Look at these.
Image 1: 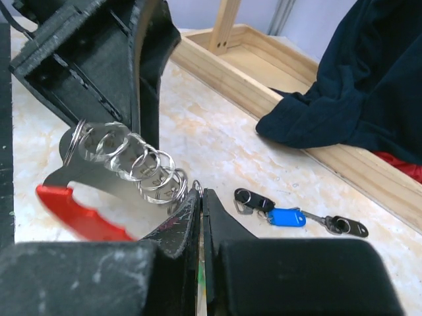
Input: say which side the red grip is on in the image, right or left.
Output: Left
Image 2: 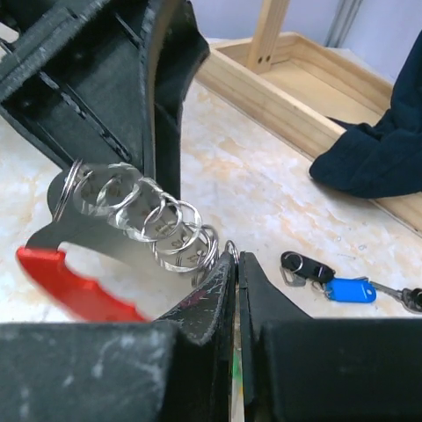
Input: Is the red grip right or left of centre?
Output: Left
